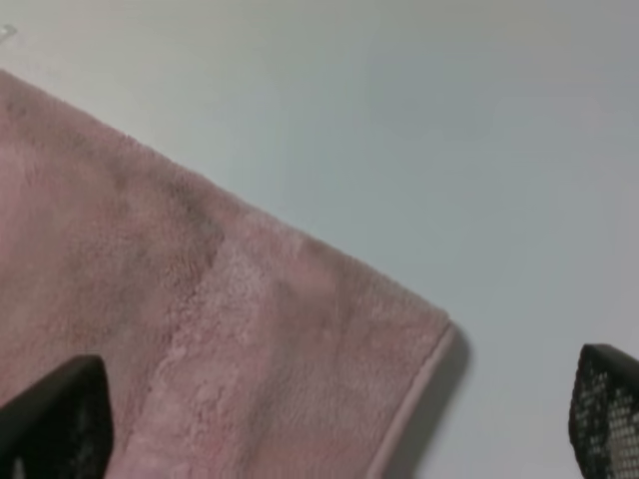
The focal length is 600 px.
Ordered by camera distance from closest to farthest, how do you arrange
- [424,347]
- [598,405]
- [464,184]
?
[598,405], [424,347], [464,184]

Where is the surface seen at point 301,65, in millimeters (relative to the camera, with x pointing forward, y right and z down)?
(313, -8, -93)

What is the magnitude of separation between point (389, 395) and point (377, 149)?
0.404 ft

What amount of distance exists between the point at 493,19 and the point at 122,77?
19.6 cm

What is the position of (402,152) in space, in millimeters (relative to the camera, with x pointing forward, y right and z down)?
(300, 43, -46)

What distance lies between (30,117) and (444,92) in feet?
0.673

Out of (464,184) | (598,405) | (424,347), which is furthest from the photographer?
(464,184)

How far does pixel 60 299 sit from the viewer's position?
257 mm

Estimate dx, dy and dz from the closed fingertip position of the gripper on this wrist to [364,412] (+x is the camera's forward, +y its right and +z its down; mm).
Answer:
(121, 14, 36)

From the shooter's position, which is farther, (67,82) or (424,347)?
(67,82)

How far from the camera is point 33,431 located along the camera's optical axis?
0.089m

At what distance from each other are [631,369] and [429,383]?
17.1 cm

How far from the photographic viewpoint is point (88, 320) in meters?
0.253

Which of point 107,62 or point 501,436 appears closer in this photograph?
point 501,436

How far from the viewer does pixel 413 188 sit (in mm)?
295

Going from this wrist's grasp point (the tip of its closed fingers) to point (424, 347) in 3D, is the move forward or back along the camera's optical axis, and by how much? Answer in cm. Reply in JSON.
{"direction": "forward", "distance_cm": 12.8}

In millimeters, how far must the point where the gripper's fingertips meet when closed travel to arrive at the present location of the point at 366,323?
133

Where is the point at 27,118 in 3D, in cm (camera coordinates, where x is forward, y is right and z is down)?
(29.5, -14.0, -6.1)

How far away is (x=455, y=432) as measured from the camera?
265 mm

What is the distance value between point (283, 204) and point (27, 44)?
0.532 ft

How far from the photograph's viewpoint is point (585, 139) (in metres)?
0.301

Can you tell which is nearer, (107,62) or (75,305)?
(75,305)

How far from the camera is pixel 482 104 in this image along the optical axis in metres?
0.306

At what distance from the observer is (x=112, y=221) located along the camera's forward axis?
10.65 inches

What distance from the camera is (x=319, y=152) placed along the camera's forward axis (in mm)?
300

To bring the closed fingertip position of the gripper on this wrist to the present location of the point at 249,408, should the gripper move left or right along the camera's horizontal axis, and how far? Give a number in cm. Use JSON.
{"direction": "left", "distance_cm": 3.2}

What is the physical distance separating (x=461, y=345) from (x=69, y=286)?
17.4 centimetres
